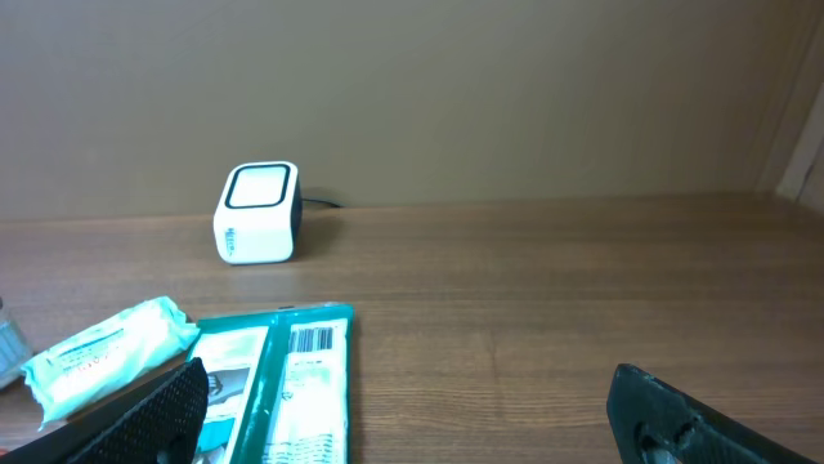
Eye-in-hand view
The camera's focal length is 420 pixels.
**Question:** find the forward offset of the green packet seen at column 273, row 353 from the fingertips along the gripper's pointing direction
(in millimetres) Digits only.
**Answer:** 189

**Question:** Which way is the green packet seen at column 273, row 353 from the gripper, left or right?
**Answer:** left

**Question:** What is the current distance between the fingertips and the pale pouch seen at column 98, row 360? (in millimetres) Digits only.
**Answer:** 337

